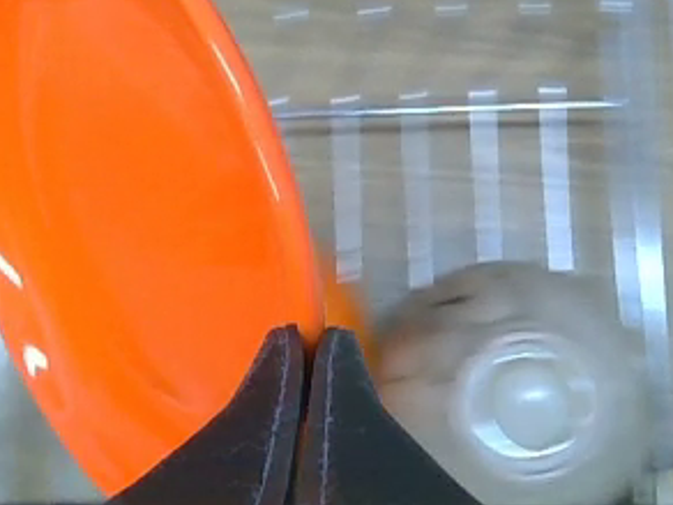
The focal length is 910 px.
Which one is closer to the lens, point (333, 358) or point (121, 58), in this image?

Point (333, 358)

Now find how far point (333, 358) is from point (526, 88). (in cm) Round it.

Roughly 31cm

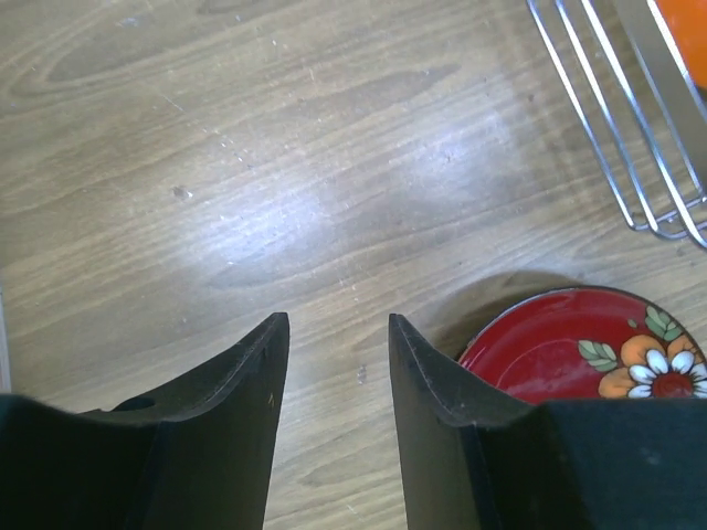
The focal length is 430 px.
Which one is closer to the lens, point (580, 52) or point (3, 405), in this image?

Point (3, 405)

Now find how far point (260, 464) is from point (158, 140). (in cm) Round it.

Roughly 21cm

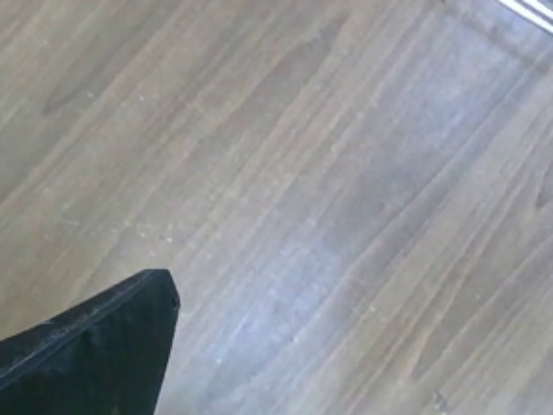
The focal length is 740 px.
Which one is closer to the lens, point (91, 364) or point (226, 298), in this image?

Point (91, 364)

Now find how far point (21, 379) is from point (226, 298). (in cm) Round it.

Roughly 26cm

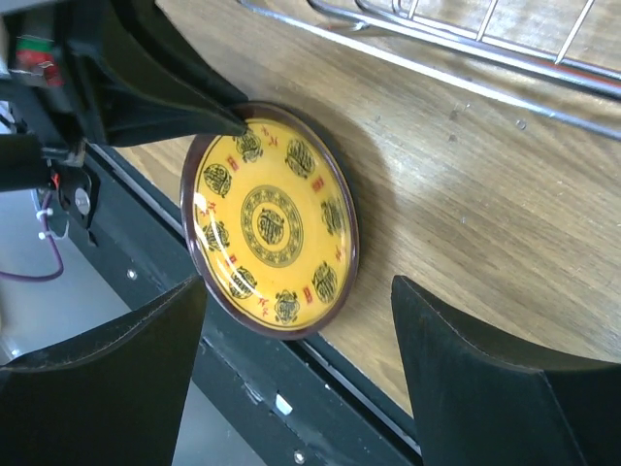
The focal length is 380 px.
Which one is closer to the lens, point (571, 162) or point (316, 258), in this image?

Point (571, 162)

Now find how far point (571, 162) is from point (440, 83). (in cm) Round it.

Roughly 7cm

